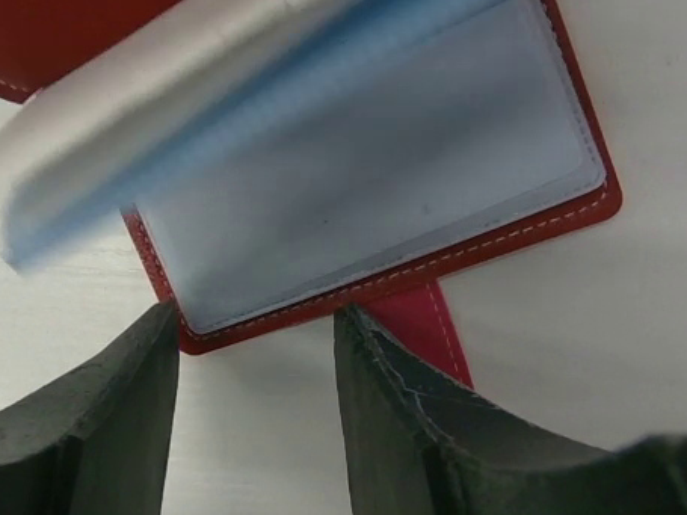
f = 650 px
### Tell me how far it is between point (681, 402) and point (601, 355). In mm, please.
20 millimetres

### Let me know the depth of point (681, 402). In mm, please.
153 millimetres

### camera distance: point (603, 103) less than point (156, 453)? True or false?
False

